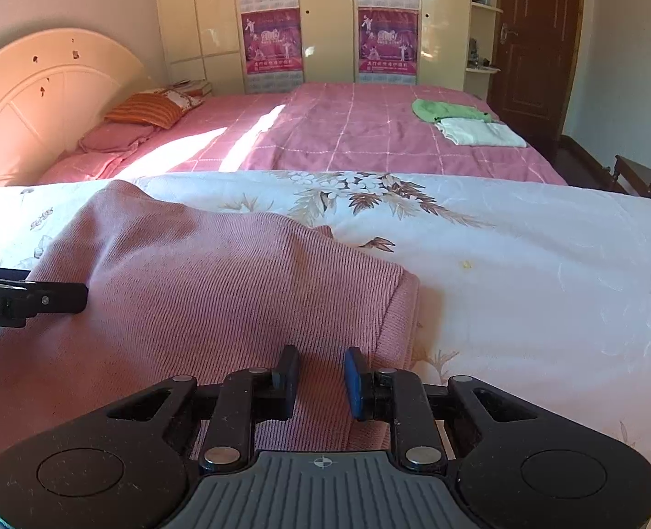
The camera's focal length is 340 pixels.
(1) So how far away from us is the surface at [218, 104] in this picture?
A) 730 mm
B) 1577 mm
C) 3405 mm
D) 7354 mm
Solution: B
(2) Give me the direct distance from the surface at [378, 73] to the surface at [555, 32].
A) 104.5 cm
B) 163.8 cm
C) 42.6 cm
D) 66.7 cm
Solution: B
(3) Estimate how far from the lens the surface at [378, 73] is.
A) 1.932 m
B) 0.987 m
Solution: A
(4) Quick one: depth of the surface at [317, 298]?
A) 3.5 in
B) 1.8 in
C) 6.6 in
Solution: C
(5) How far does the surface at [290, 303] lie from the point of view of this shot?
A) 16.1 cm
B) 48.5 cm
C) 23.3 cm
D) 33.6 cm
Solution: A
